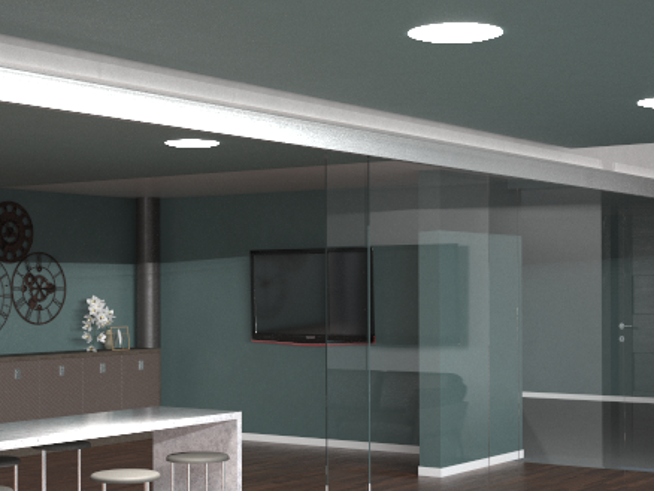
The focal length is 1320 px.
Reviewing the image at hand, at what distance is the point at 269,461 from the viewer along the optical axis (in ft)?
34.1

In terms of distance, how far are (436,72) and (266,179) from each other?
6.39 m

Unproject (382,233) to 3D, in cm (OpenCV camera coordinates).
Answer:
(22, -5, 521)

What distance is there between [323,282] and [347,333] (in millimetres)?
6329

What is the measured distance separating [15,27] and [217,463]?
4183 mm

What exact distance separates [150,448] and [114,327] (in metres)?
1.22

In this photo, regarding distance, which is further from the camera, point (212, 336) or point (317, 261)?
point (212, 336)

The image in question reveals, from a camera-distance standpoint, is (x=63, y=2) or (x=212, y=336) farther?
(x=212, y=336)

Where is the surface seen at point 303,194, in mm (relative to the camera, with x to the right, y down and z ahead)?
(-202, -443, 11599)

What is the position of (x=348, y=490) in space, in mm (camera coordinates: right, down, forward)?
(82, 928, 4996)

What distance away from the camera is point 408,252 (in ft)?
17.6

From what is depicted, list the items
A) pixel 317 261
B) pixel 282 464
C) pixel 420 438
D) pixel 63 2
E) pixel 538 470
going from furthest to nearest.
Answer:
pixel 317 261
pixel 282 464
pixel 538 470
pixel 420 438
pixel 63 2

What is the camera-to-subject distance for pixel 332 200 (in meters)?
4.95

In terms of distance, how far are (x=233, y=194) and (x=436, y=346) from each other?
22.0 ft

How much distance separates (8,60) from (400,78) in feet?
4.21

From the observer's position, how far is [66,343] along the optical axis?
1177cm

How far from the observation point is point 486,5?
3146 millimetres

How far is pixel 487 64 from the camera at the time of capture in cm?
398

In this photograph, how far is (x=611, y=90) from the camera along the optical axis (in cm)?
450

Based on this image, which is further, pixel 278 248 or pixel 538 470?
pixel 278 248

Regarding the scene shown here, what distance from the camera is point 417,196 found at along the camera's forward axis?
214 inches

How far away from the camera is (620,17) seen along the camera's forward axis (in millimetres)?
3286

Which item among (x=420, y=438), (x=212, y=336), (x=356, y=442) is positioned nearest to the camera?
(x=356, y=442)
